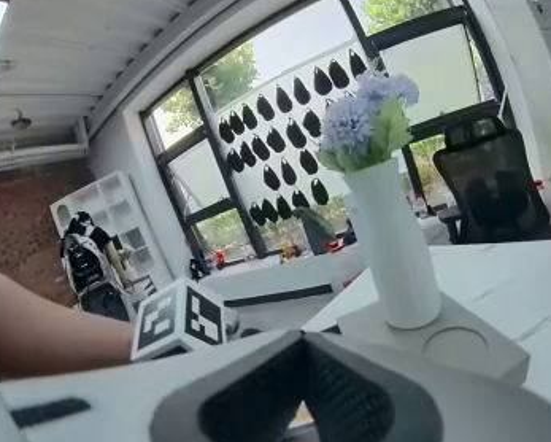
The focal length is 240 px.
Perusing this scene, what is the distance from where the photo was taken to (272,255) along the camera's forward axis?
261.6 centimetres

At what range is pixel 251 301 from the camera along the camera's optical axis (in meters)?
2.577

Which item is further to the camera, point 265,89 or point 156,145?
point 156,145

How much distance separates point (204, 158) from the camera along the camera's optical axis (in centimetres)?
269.8

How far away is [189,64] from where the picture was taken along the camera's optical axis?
7.482ft

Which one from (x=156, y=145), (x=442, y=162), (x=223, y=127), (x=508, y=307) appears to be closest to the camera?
(x=508, y=307)

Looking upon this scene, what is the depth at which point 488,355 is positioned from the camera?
0.615 feet

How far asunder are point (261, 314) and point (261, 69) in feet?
7.887

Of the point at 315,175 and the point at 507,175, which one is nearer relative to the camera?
the point at 507,175

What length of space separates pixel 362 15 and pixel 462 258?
87.41 inches

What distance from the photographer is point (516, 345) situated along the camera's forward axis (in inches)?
6.75

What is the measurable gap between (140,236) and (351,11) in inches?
123.54

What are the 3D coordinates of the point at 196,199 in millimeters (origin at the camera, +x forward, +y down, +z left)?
(2915, -259, 974)

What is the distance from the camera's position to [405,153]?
1718mm

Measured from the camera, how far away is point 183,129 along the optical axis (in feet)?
8.906

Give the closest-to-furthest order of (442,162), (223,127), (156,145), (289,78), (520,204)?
(520,204) → (442,162) → (289,78) → (223,127) → (156,145)

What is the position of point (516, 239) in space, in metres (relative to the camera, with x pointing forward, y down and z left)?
(0.878, 0.103, -1.246)

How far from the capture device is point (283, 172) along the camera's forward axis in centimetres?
232.5

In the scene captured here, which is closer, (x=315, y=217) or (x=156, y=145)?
(x=315, y=217)

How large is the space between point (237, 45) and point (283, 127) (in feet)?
3.326

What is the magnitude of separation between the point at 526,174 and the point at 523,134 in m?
0.818

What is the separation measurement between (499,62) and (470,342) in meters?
2.165

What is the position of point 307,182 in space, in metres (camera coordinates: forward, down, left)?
(2.250, -0.372, -0.298)
